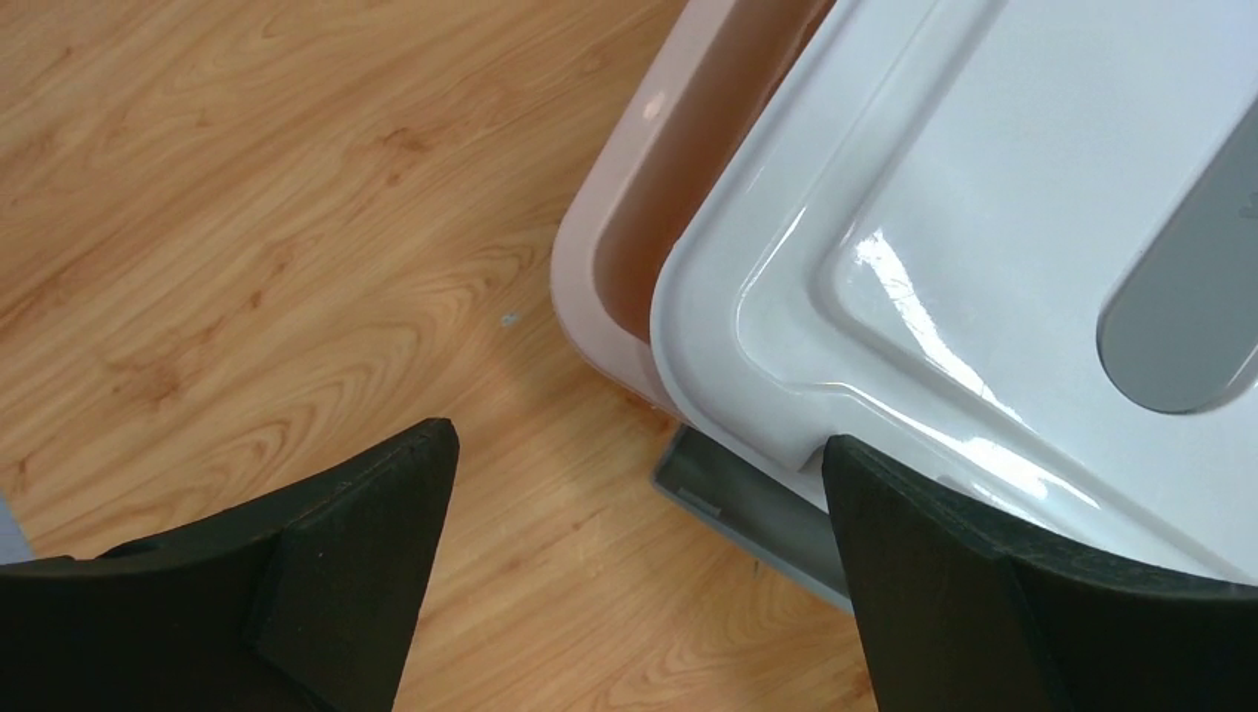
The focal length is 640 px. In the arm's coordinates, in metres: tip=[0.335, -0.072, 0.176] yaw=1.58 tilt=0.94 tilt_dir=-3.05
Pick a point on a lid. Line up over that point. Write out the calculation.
Lid: pixel (972, 233)
Where the gripper would land: (677, 422)
Gap right in the image ≈ 0.077 m
Gap up in the image ≈ 0.051 m
Image right, in the arm's axes = (cos(yaw), sin(yaw)) = (cos(1.58), sin(1.58)) = (-0.009, 1.000)
Image up, in the arm's axes = (-sin(yaw), cos(yaw)) = (-1.000, -0.009)
Move = gap right × image right + gap up × image up = 0.077 × (-0.009, 1.000) + 0.051 × (-1.000, -0.009) = (-0.052, 0.077) m
Goal = tip + move = (0.335, -0.072) + (-0.052, 0.077) = (0.283, 0.005) m
Length of the move = √((-0.052)² + 0.077²) = 0.093 m
Lined up to begin with (within 0.02 m)? 0.093 ≥ 0.02, so no
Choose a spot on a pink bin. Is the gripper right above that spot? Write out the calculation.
Pink bin: pixel (608, 303)
Where the gripper would land: (677, 422)
Gap right in the image ≈ -0.011 m
Gap up in the image ≈ 0.036 m
Image right, in the arm's axes = (cos(yaw), sin(yaw)) = (cos(1.58), sin(1.58)) = (-0.009, 1.000)
Image up, in the arm's axes = (-sin(yaw), cos(yaw)) = (-1.000, -0.009)
Move = gap right × image right + gap up × image up = -0.011 × (-0.009, 1.000) + 0.036 × (-1.000, -0.009) = (-0.036, -0.011) m
Goal = tip + move = (0.335, -0.072) + (-0.036, -0.011) = (0.299, -0.083) m
Length of the move = √((-0.036)² + (-0.011)²) = 0.038 m
Lined up (within 0.02 m)? 0.038 ≥ 0.02, so no
